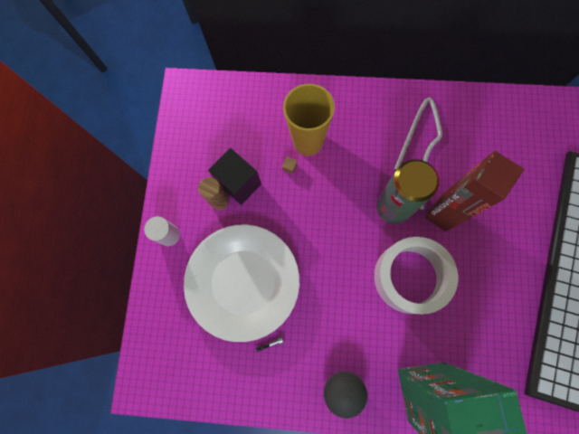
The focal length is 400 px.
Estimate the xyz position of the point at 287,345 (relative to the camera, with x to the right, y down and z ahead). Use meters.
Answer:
(-0.003, 0.182, 0.567)

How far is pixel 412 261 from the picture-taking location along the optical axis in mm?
586

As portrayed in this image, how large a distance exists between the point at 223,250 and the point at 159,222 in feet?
0.320

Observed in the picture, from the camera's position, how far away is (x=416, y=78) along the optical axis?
3.311ft

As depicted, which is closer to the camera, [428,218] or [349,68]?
[428,218]

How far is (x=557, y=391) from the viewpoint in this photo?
525 mm

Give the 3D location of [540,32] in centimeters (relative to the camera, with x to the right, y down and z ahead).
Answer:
(51.0, -37.6, 81.8)

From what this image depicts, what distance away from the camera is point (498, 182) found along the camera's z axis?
420 millimetres

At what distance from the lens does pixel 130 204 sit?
1257 mm

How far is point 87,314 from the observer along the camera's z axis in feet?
3.439

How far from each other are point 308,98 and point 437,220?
9.89 inches

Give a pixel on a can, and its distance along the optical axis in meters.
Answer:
[407, 191], 0.472 meters

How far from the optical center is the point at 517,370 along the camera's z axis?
548 mm

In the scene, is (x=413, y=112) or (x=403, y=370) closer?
(x=403, y=370)

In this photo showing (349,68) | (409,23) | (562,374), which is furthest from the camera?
(349,68)

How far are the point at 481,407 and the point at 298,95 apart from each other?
1.363 ft

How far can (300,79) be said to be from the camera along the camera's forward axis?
0.659 m

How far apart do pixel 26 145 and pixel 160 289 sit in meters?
0.454

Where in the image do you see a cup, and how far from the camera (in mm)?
(308, 114), 596 mm
